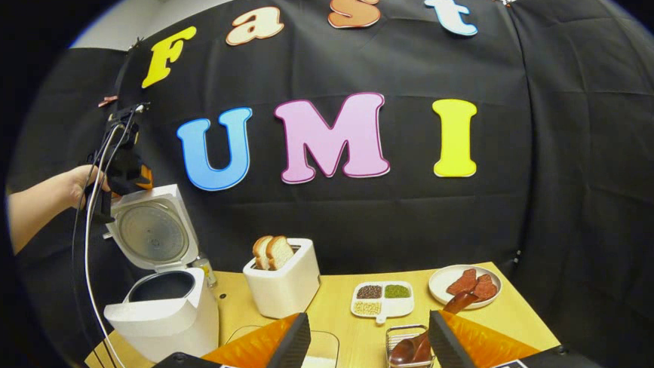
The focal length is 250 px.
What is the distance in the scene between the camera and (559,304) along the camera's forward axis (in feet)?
1.565

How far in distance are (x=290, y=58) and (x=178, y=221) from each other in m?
0.676

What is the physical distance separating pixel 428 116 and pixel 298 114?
42.4cm

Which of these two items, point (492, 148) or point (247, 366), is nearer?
point (247, 366)

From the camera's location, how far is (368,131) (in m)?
0.752

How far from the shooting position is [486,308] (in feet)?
1.335

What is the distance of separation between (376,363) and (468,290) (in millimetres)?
325

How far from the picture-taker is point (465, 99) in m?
0.704

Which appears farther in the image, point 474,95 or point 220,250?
point 220,250

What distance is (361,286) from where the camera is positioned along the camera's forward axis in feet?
2.023

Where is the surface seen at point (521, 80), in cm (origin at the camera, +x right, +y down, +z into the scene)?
(74.8, -52.0, 66.0)

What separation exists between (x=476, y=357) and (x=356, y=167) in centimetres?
72.5

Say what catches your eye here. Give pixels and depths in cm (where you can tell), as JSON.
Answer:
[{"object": "wire chopstick holder", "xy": [409, 367]}, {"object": "toaster", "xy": [282, 284], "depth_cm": 49.4}, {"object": "white rice cooker", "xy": [163, 311]}]

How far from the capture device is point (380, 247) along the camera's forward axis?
0.797 meters

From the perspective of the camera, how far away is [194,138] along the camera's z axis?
0.797 metres

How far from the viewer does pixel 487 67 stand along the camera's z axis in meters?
0.673

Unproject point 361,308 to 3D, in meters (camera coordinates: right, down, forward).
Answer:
(0.075, 0.341, 0.515)
